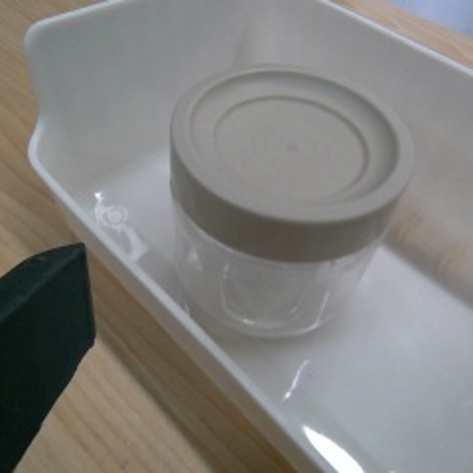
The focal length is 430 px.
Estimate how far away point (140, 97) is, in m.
0.219
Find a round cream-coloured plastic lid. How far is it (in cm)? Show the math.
Position in the image: (292, 150)
Opposite edges: (174, 116), (389, 210)
Span in pixels = √((389 − 174)² + (210 − 116)²) = 235 px
True span ≈ 7.2 cm
Distance = focal length × true span / span in pixels = 430 × 7.2 / 235 = 13.2 cm
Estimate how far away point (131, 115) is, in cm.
22.1
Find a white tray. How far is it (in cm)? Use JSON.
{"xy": [379, 395], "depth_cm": 17.6}
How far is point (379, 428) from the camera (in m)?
0.168
